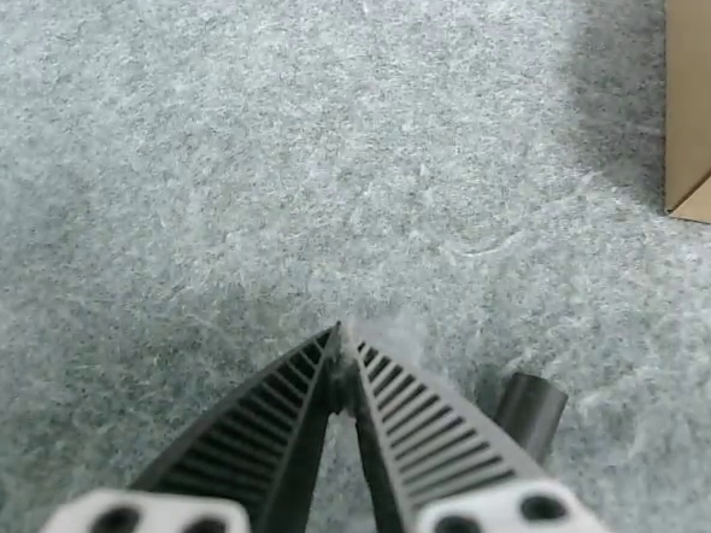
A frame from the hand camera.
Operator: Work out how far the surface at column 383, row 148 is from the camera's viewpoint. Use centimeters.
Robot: 21.8 centimeters.
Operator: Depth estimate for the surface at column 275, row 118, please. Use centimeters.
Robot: 22.6 centimeters.
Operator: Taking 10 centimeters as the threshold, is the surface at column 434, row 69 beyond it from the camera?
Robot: Yes.
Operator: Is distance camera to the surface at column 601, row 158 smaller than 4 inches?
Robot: No.
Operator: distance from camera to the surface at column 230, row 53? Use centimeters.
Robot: 24.2 centimeters.
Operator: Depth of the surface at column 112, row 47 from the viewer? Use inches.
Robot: 9.7 inches.
